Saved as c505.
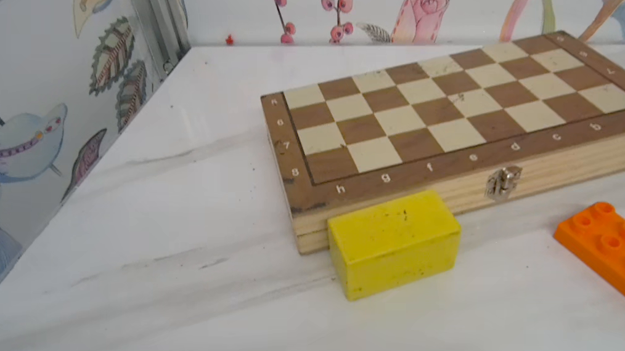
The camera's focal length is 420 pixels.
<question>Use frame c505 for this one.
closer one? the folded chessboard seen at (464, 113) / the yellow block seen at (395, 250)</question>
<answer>The yellow block, it seems.</answer>
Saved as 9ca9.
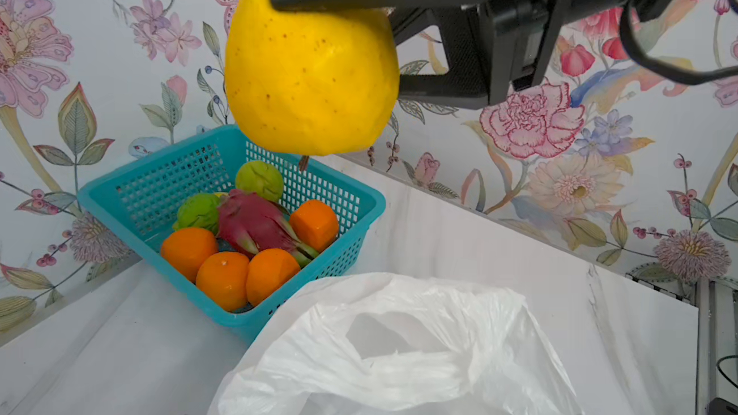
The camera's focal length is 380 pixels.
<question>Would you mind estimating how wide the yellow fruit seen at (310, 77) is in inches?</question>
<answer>About 2.8 in.</answer>
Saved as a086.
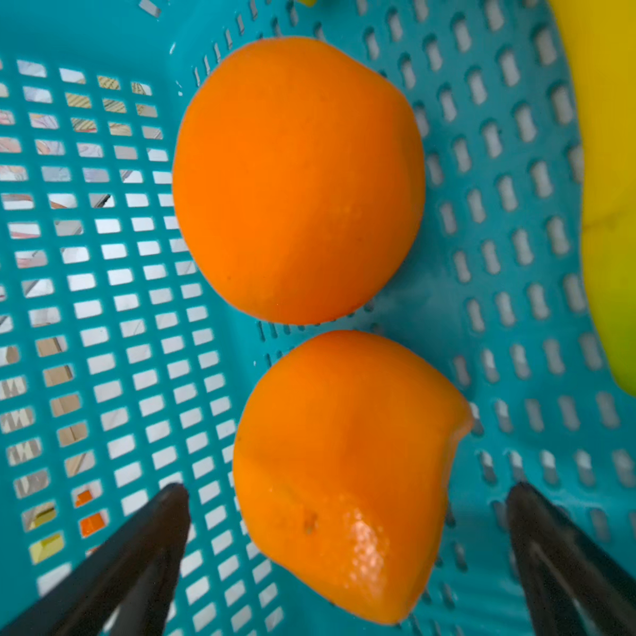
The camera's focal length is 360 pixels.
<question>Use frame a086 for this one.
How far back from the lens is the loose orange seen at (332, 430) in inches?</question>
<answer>Close to 3.5 in.</answer>
